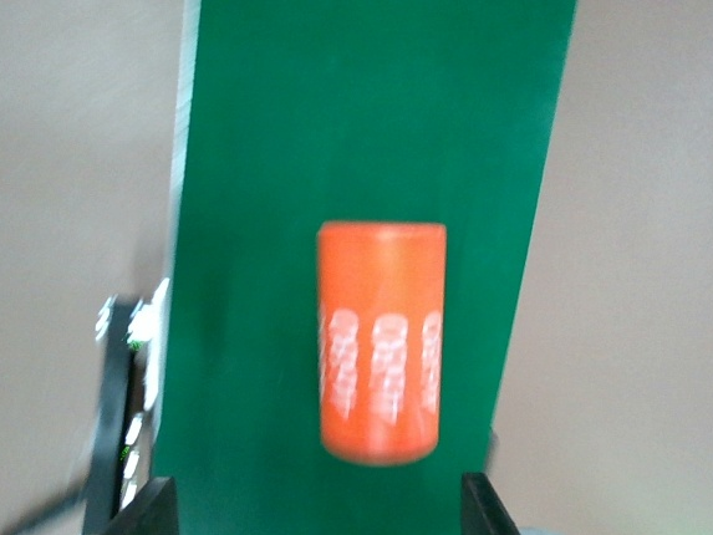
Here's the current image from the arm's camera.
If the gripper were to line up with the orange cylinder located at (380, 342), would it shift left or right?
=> right
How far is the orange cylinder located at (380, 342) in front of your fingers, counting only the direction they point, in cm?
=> 1.3
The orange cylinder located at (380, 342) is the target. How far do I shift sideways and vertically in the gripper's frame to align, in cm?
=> 2.0 right and 4.7 up
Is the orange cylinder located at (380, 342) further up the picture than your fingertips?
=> yes
